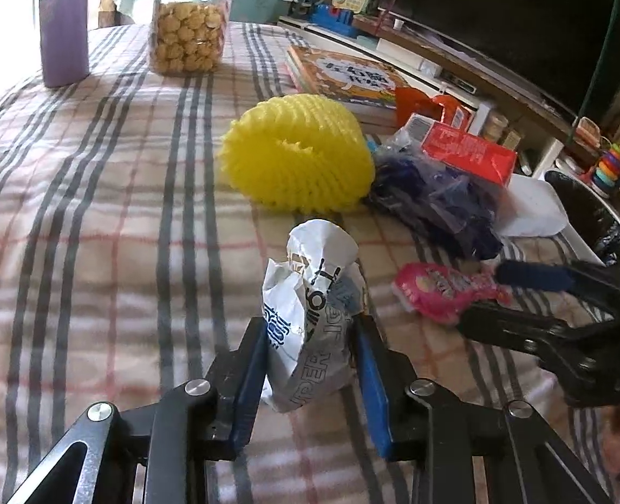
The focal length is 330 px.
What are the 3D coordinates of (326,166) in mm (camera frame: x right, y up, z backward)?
(9, 44, -169)

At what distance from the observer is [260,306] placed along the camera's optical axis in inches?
6.30

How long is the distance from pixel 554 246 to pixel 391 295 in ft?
0.606

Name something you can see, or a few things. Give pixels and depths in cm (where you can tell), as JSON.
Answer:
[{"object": "pink wrapper", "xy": [433, 291], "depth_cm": 17.2}, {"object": "blue plastic bag", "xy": [438, 204], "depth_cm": 19.0}, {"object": "red box", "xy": [465, 153], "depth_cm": 20.2}, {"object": "yellow foam fruit net", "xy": [298, 156]}, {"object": "black-lined bin", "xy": [595, 221], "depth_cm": 35.2}, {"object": "checked tablecloth", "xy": [81, 237], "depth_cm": 14.7}]

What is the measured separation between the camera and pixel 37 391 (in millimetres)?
101

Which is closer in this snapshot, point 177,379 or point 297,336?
point 297,336

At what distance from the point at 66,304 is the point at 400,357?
148 mm

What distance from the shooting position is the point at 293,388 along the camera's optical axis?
0.107 metres

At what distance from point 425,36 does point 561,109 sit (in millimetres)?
730

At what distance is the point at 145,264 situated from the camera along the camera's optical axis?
0.151m

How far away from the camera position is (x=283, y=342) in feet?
0.346

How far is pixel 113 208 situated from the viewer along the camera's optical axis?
16.9 cm

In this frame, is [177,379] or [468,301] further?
[468,301]

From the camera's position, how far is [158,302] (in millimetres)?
145

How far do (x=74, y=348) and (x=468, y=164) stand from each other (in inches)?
9.73

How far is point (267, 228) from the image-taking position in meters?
0.191

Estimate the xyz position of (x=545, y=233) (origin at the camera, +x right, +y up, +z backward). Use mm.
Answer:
(206, 15, -240)

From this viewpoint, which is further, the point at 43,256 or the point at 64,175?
the point at 64,175
